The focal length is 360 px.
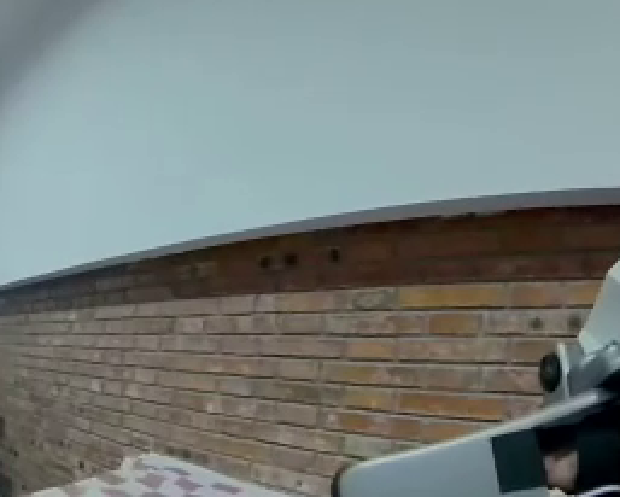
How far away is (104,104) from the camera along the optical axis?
49.93 inches

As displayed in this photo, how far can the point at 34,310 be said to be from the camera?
1412mm

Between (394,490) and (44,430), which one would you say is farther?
(44,430)

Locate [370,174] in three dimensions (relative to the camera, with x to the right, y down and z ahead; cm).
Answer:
(13.3, -15.9, 85.9)

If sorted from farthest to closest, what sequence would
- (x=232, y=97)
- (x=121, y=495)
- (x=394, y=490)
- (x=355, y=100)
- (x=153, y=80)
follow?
(x=153, y=80), (x=232, y=97), (x=355, y=100), (x=121, y=495), (x=394, y=490)

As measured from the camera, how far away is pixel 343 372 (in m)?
0.905

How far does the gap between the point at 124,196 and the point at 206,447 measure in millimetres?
862

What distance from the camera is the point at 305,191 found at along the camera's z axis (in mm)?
901

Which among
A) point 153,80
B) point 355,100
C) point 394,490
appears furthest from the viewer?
point 153,80

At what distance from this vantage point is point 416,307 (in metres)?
0.894

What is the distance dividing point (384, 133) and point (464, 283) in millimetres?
366

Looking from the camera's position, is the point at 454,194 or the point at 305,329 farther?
the point at 305,329

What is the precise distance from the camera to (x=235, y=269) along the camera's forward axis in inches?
42.34

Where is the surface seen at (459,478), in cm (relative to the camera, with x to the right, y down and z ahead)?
(5.8, 7.5, 11.9)

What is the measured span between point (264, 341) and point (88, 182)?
2.937 ft

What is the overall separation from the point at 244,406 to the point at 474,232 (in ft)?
2.366

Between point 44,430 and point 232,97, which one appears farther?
point 44,430

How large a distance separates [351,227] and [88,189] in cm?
94.4

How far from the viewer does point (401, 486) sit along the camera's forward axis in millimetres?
126

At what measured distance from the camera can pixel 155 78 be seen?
3.879ft

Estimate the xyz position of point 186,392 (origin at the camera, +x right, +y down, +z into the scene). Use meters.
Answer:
(-0.358, 0.442, 1.028)

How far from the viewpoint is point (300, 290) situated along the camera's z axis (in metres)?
0.995

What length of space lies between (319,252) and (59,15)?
6.599 feet
